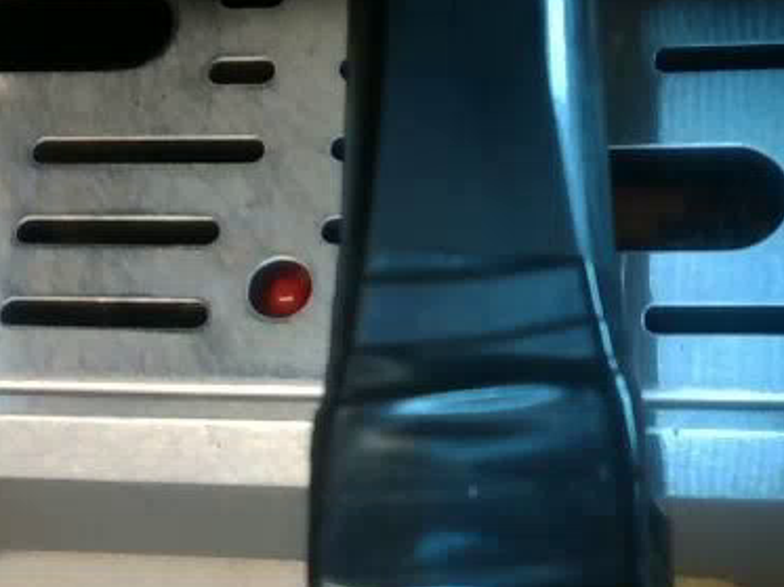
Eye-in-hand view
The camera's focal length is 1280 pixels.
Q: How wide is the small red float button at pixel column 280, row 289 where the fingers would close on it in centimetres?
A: around 1.1 cm
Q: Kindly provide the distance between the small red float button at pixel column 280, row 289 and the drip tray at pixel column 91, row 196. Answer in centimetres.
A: around 4.0 cm
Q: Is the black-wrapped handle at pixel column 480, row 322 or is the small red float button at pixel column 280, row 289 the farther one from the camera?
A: the small red float button
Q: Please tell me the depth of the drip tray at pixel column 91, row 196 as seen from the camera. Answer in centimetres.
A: around 22.7 cm
